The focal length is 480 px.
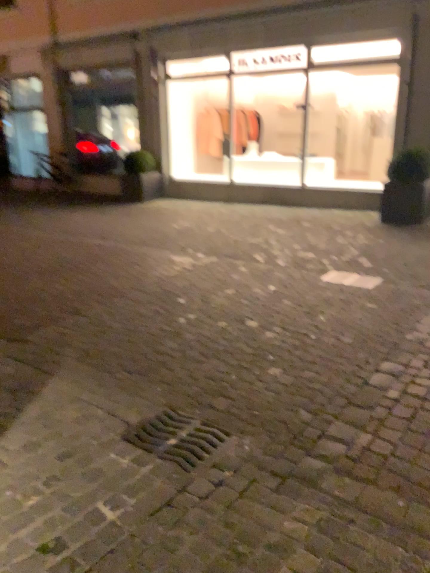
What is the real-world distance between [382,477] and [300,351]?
116 cm

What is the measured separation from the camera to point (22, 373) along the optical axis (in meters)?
2.98

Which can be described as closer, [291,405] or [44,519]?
[44,519]

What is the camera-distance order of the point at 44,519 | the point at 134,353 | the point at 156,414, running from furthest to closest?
the point at 134,353, the point at 156,414, the point at 44,519

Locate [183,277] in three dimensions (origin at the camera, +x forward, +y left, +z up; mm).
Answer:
(4648, 295, 26)

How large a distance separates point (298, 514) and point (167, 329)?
189 centimetres

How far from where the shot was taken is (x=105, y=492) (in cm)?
196

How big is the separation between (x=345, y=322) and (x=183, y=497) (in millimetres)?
2004

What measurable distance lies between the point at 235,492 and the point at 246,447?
0.30 meters

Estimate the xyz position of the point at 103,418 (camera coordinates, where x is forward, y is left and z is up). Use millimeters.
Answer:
(2494, 577, -719)

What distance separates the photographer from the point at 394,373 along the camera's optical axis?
280 centimetres

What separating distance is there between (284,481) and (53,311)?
256 cm

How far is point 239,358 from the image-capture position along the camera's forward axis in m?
3.07

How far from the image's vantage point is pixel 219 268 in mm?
4891

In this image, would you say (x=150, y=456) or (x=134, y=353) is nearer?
(x=150, y=456)

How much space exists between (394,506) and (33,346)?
97.3 inches

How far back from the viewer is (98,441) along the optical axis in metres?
2.30

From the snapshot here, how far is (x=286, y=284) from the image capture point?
4379mm

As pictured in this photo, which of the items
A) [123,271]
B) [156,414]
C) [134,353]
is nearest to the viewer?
[156,414]

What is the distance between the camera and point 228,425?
2430mm

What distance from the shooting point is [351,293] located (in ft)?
13.5

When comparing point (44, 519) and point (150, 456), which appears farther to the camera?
point (150, 456)

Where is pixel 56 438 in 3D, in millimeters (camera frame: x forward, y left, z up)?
(2312, 761, -764)
